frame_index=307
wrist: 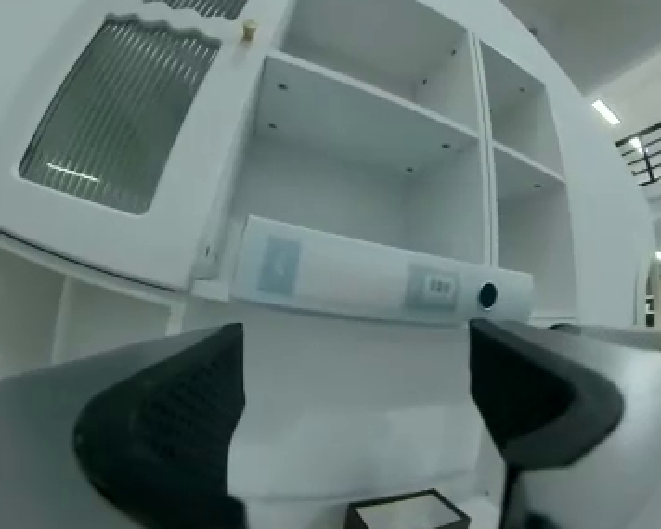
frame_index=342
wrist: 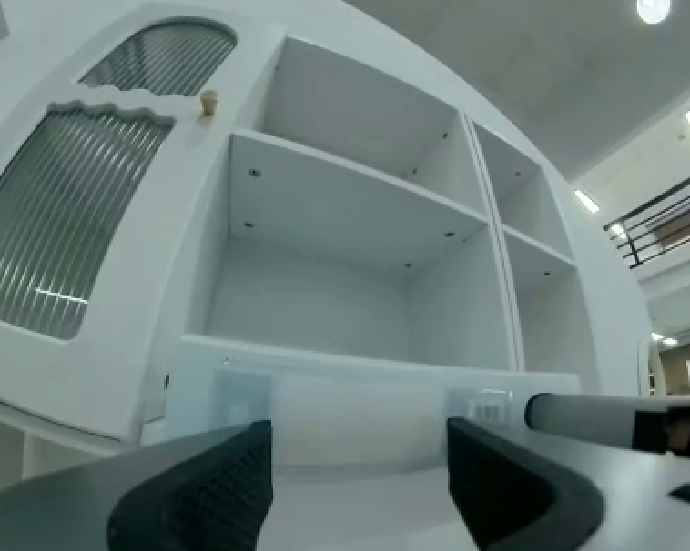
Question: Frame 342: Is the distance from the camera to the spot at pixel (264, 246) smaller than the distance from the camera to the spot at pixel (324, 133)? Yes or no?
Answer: yes

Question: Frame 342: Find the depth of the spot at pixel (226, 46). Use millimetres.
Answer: Looks like 346 millimetres.

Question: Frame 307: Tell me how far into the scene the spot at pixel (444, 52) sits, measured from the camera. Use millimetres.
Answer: Approximately 534 millimetres.

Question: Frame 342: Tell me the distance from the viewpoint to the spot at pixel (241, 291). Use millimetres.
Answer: 469 millimetres or so.

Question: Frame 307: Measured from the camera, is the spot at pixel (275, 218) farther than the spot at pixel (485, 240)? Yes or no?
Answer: yes

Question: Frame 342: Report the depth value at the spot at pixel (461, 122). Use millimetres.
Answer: 525 millimetres or so.

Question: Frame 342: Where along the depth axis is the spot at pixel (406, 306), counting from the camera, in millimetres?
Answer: Its depth is about 583 millimetres.

